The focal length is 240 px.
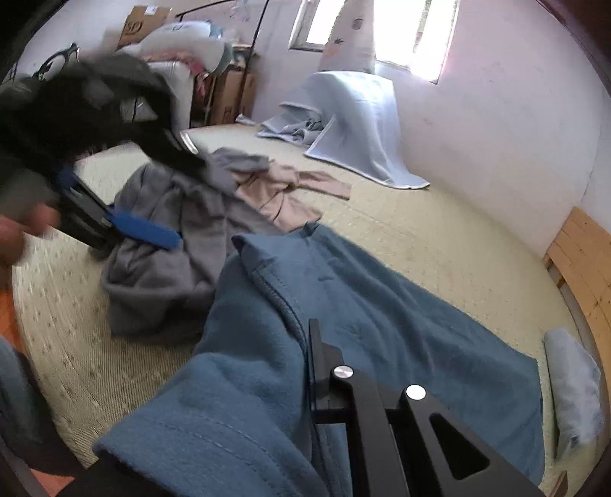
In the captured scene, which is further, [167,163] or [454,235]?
[454,235]

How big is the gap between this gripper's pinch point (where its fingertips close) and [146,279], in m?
0.170

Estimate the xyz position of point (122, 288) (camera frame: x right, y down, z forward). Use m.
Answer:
(-0.175, 0.023, 0.182)

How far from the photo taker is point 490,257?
1.811 ft

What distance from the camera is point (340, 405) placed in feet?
0.218

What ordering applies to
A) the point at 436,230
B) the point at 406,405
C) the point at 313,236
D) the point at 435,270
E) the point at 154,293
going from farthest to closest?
the point at 436,230 > the point at 435,270 > the point at 313,236 > the point at 154,293 > the point at 406,405

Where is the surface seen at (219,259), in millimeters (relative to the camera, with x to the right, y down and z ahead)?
(-90, -6, 248)

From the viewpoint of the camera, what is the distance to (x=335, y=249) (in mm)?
316

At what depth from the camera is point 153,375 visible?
0.162 m

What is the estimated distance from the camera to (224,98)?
1120 mm

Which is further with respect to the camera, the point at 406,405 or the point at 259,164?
the point at 259,164

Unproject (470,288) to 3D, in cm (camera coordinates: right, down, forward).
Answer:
(34.1, 4.7, 38.5)

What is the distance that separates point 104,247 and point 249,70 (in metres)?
1.651

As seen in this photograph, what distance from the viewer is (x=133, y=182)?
25.8 cm

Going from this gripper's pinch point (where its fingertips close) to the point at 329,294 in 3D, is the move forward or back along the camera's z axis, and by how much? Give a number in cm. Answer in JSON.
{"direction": "forward", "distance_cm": 12.6}

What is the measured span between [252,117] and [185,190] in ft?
4.925

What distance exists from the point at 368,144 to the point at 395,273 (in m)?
0.651

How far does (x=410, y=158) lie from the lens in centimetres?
111.4

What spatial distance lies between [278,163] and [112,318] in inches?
15.93

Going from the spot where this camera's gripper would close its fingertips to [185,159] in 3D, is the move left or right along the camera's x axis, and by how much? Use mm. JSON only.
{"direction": "left", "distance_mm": 56}

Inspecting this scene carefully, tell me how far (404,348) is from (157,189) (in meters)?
0.360

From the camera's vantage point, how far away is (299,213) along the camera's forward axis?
40.9 cm

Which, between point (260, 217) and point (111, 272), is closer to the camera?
point (111, 272)

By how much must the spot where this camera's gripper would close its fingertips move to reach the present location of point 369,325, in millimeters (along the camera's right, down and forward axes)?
(70, 27, 106)

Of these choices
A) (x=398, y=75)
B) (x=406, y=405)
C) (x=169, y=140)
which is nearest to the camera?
(x=406, y=405)

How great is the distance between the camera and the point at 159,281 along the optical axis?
0.193m

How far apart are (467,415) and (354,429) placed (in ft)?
0.799
